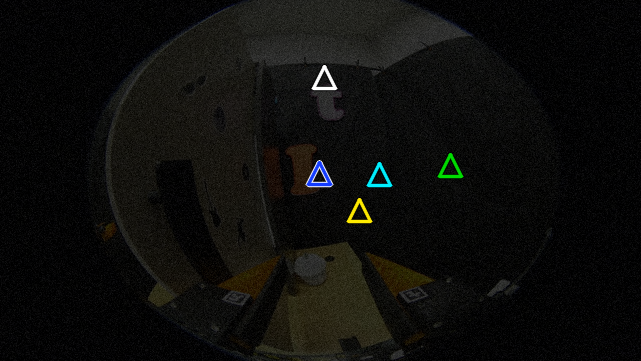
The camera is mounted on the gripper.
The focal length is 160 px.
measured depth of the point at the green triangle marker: 0.24 meters.
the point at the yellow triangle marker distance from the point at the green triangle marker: 0.26 meters.
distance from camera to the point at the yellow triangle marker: 0.41 meters.
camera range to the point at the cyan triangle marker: 0.40 meters.
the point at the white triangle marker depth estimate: 0.33 meters.
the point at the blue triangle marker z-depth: 0.37 meters.
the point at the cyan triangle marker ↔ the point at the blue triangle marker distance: 0.16 meters.
